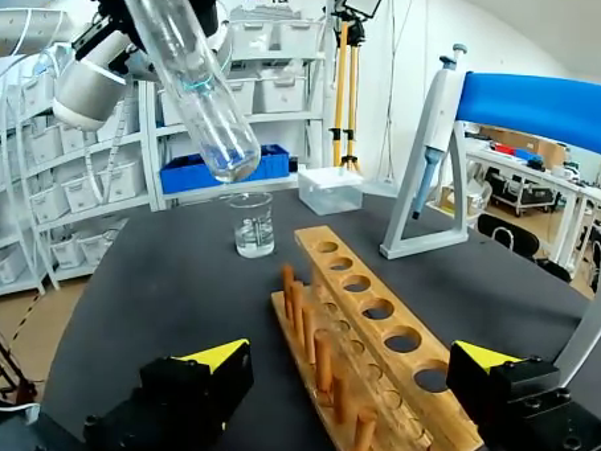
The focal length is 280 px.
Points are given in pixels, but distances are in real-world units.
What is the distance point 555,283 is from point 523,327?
0.14 meters

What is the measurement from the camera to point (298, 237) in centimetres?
26.6

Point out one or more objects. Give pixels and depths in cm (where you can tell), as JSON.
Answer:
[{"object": "beaker", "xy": [252, 222]}, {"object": "test tube", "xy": [193, 69]}, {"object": "pipette", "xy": [433, 131], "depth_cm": 27.8}]

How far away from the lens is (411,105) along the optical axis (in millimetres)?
2475

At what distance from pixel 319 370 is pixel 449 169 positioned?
3.31 m

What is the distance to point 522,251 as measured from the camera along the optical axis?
860mm

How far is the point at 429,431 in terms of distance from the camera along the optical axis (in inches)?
3.48

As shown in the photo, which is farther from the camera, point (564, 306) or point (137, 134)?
point (137, 134)

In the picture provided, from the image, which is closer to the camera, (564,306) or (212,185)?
(564,306)

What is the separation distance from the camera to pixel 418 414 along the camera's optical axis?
96 millimetres

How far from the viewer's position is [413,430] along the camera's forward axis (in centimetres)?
13.9

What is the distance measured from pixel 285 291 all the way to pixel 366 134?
2480 millimetres

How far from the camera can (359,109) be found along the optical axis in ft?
7.72

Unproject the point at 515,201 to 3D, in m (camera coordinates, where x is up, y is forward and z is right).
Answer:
(0.320, 2.424, 2.356)

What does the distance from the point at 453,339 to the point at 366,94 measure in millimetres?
2499

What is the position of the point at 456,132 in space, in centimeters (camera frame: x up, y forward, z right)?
(13.5, 33.0, 21.0)

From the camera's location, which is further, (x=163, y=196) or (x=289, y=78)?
(x=163, y=196)

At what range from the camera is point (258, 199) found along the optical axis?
41.6cm
